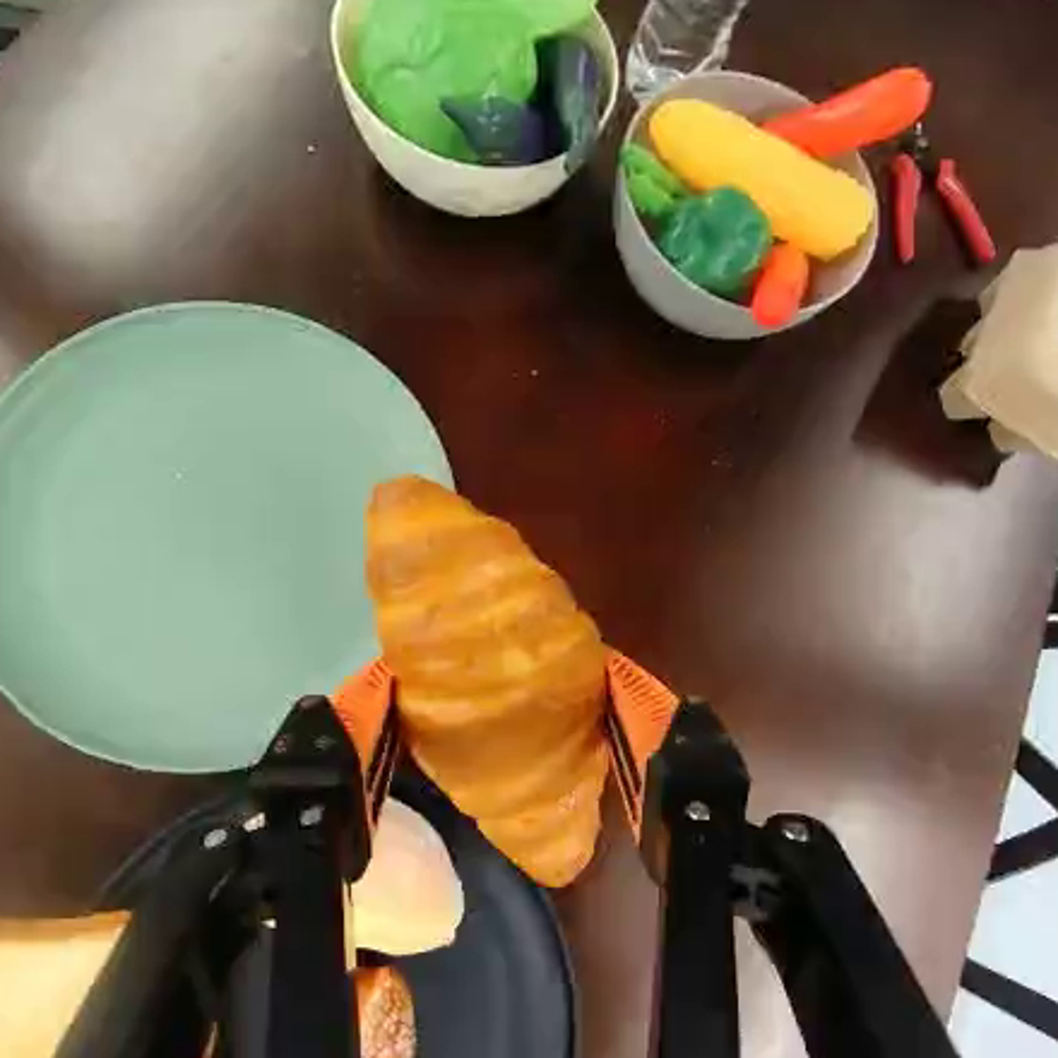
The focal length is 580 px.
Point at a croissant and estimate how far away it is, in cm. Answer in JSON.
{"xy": [486, 679], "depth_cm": 15.7}
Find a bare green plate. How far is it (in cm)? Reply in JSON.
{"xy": [167, 535], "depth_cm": 32.3}
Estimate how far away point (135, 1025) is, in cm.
8.6
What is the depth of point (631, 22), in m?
0.446
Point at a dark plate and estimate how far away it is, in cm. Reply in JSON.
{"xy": [515, 1020], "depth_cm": 30.3}
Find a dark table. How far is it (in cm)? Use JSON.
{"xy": [672, 455], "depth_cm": 38.0}
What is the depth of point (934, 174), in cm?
45.8
